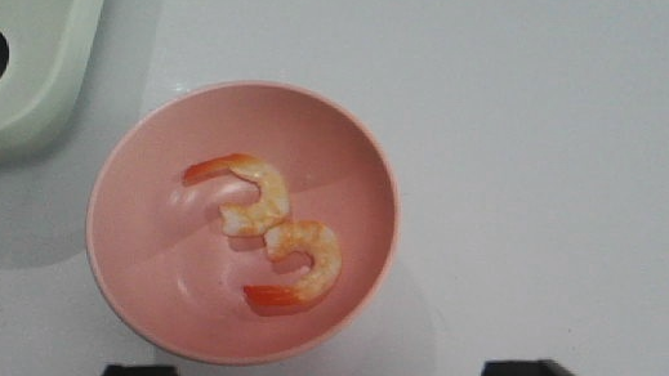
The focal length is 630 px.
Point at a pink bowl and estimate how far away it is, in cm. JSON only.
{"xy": [168, 269], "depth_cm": 30.9}
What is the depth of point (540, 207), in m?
0.338
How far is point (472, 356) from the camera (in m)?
0.307
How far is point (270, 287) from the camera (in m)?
0.307
